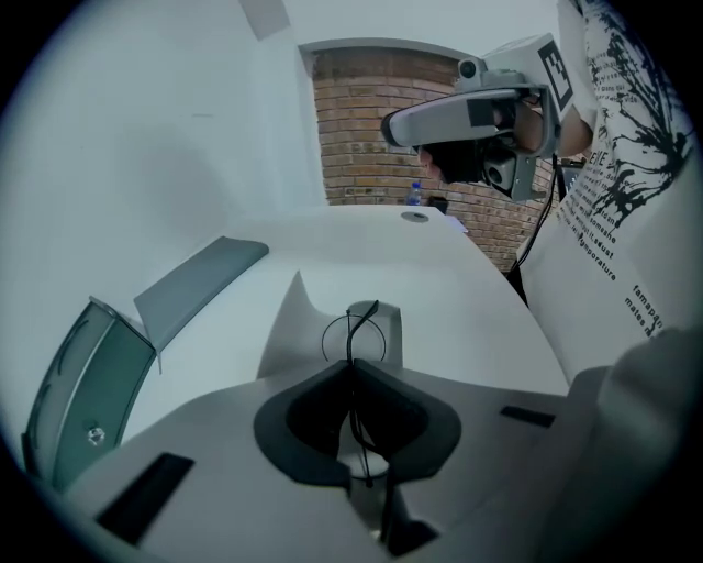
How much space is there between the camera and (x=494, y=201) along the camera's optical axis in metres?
0.88

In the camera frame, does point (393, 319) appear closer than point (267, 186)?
Yes

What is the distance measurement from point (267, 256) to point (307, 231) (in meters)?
0.11

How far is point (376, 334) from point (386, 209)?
0.38 m

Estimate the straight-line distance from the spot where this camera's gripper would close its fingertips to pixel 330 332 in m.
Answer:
0.06

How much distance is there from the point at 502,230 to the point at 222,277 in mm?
1641

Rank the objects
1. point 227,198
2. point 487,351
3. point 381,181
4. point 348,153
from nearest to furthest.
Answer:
point 487,351 → point 227,198 → point 348,153 → point 381,181

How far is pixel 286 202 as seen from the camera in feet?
2.46

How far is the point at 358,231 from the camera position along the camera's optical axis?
1.106 feet

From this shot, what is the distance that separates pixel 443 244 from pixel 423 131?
238mm

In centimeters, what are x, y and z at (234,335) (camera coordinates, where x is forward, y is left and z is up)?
(16.0, 13.1, -6.2)

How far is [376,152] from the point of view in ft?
2.54

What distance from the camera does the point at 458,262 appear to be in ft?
0.82

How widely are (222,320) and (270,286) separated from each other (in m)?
0.08

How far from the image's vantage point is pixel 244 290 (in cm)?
21.3

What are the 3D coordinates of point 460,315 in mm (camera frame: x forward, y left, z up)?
(173, -129, -41)

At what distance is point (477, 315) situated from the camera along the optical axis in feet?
0.56

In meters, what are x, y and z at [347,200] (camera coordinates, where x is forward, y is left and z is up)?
(0.973, 0.021, 0.495)

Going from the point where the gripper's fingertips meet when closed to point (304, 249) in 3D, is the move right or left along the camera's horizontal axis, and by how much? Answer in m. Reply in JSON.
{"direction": "left", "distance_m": 0.092}

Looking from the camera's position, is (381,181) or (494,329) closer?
(494,329)

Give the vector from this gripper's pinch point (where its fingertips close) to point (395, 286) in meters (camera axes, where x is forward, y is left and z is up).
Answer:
(0.104, -0.051, 0.045)

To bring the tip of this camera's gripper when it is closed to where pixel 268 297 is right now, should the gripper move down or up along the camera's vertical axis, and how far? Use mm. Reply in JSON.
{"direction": "up", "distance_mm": 31}

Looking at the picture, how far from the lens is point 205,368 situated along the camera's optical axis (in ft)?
0.42

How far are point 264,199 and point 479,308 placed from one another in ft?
2.52

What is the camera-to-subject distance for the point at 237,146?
15.60 inches

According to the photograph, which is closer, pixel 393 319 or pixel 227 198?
pixel 393 319

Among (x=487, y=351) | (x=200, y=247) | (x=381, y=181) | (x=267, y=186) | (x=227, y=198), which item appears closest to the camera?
(x=487, y=351)
